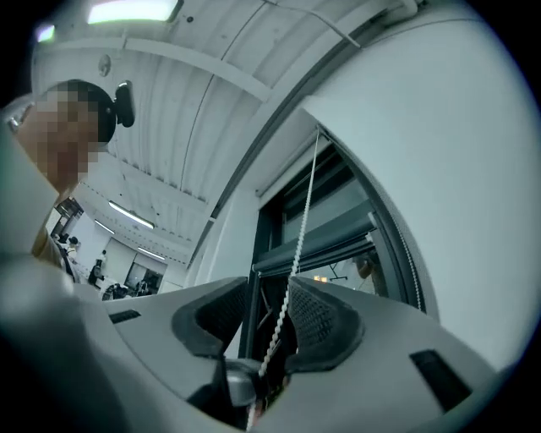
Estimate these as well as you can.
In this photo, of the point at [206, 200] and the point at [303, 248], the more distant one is the point at [206, 200].
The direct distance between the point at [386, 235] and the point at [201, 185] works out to 187 cm.
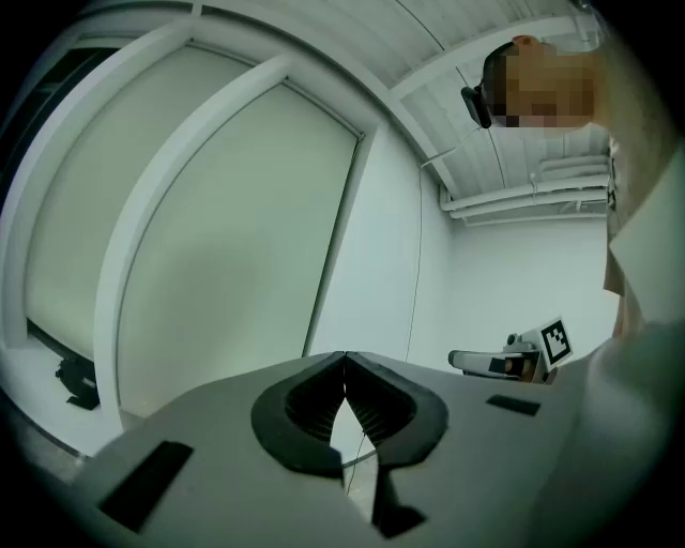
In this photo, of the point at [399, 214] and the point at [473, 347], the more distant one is the point at [473, 347].
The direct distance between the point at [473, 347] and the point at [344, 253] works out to 164 cm.
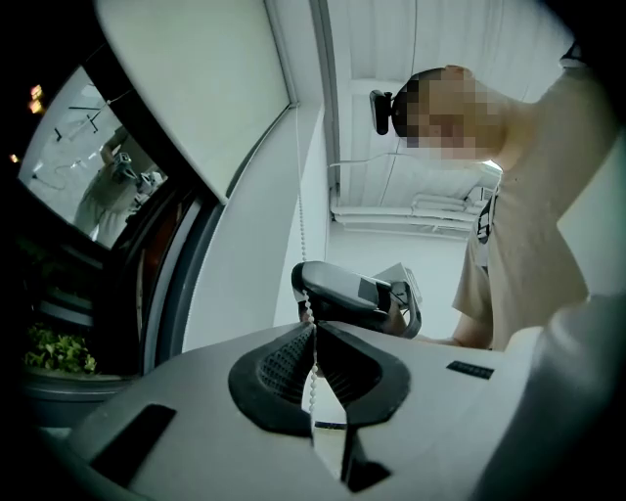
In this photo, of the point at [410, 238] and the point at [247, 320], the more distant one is the point at [410, 238].
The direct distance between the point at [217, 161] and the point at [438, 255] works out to 259 cm.
